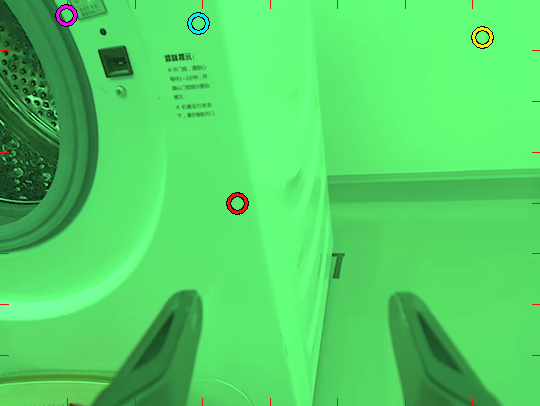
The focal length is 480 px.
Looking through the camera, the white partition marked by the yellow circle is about 93 cm away.
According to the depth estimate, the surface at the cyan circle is 36 cm from the camera.
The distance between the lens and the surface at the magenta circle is 40 cm.
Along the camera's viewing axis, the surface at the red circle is 42 cm out.
